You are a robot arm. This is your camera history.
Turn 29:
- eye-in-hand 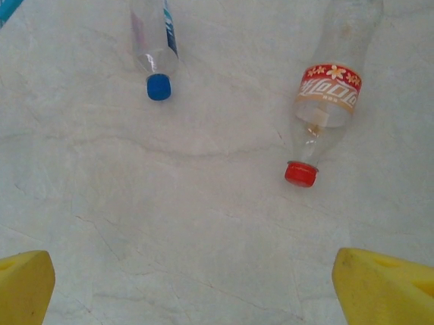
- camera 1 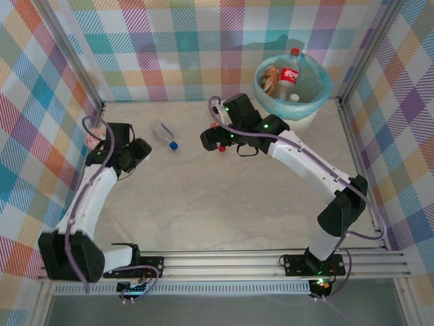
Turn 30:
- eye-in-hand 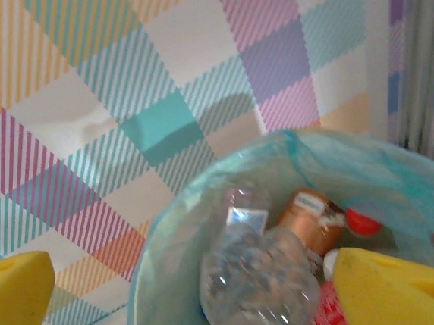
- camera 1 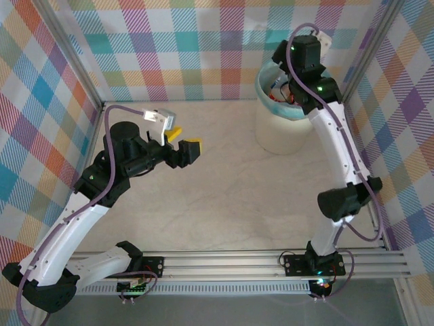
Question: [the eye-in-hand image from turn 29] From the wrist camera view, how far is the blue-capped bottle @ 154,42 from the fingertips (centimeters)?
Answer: ~35 cm

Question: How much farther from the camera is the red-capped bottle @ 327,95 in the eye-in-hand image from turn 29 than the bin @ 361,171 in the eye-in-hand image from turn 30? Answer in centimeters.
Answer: 5 cm

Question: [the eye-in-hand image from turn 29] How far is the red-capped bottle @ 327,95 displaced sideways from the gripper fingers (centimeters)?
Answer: 14 cm to the right

